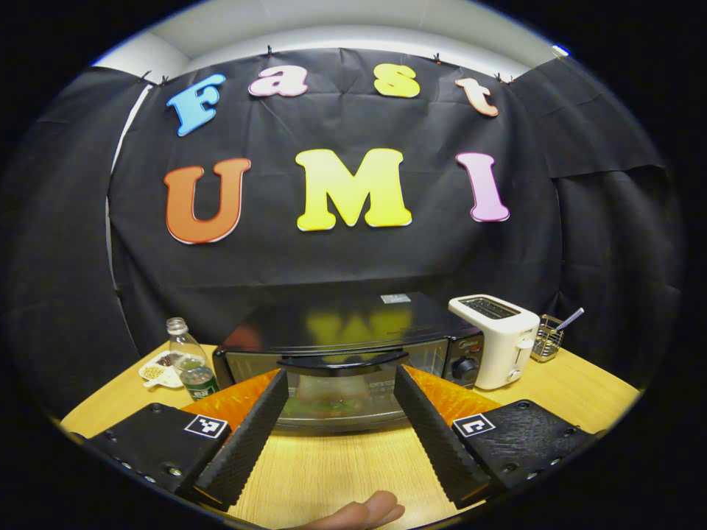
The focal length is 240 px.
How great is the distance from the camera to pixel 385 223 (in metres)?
0.67

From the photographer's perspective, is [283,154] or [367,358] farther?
[283,154]

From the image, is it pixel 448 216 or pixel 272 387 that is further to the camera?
pixel 448 216

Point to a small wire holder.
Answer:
(545, 344)

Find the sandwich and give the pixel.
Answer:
[326,401]

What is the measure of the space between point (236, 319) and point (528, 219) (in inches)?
40.51

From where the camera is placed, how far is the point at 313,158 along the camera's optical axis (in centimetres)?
63.0

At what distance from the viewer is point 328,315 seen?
341 mm

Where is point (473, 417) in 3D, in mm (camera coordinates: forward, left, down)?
(64, -48, 66)

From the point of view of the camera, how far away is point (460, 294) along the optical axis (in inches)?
26.27

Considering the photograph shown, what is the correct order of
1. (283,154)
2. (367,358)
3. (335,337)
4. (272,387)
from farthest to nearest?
(283,154) > (335,337) > (367,358) > (272,387)

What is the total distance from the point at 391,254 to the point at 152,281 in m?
0.78

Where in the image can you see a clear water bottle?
(191, 361)

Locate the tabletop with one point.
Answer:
(568, 390)

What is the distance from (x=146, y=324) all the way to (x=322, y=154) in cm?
89.5

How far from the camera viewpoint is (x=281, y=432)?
239 mm

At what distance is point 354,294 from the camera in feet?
2.12

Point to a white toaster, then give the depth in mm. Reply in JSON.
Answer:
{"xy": [498, 341], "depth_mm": 294}

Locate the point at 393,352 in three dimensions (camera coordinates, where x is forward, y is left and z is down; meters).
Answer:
(0.220, -0.041, 0.099)

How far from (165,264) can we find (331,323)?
0.63 metres

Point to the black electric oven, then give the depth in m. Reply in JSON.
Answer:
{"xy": [347, 346], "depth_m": 0.227}

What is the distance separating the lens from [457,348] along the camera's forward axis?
0.743 ft

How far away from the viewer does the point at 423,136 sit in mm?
659
